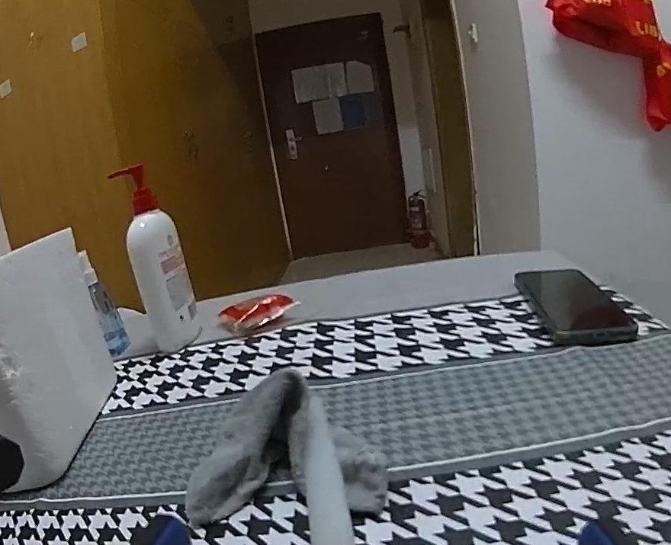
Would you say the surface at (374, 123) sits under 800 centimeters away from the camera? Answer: Yes.
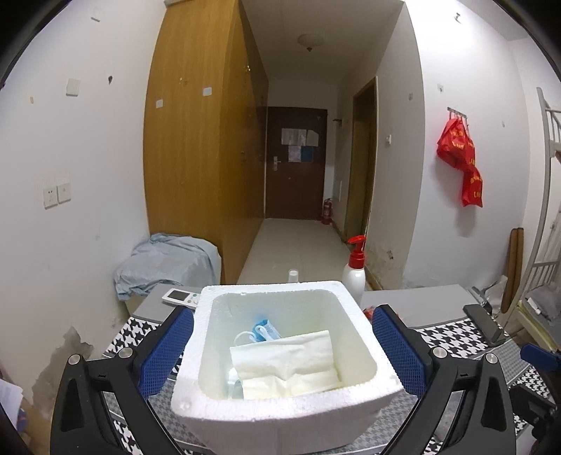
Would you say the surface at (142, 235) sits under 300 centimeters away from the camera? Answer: Yes.
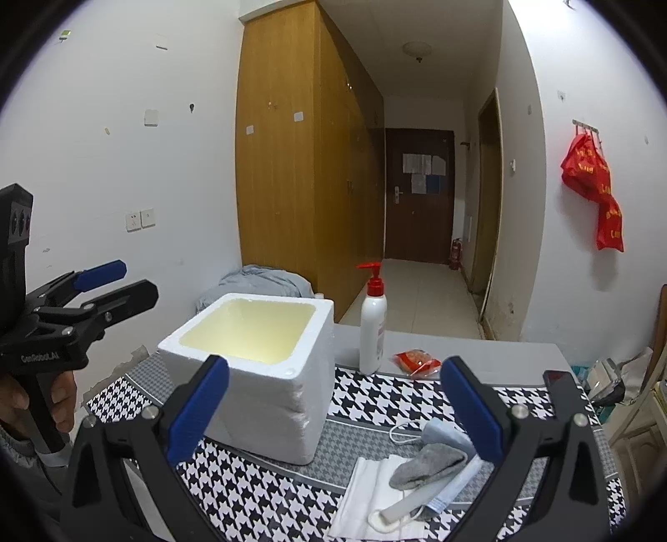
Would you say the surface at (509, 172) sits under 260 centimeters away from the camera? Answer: Yes.
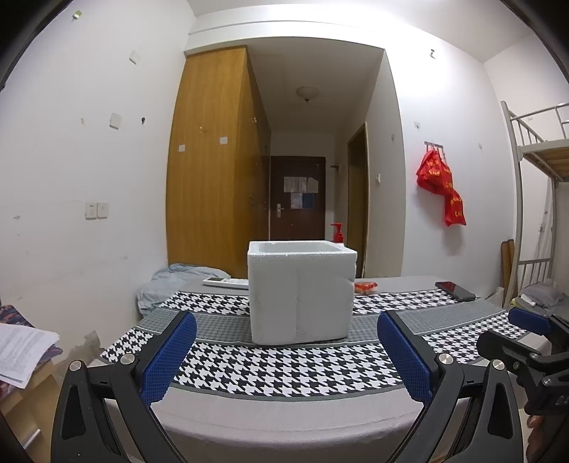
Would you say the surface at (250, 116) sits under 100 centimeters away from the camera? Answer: No.
